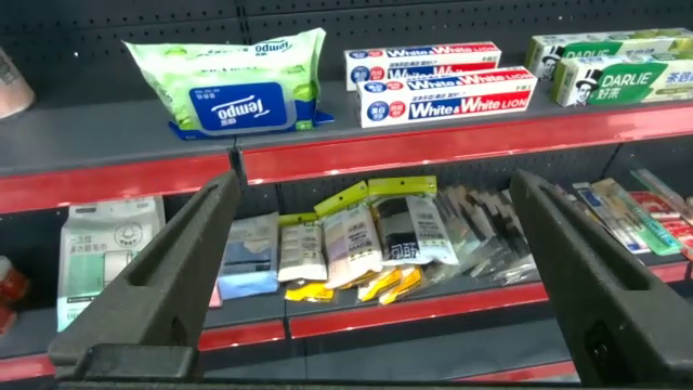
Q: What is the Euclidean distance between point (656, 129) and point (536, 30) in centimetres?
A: 28.6
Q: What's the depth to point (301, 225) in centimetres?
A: 80.6
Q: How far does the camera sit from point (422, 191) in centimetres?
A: 81.7
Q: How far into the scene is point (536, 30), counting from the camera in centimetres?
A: 64.4
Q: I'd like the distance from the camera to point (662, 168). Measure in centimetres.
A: 97.9
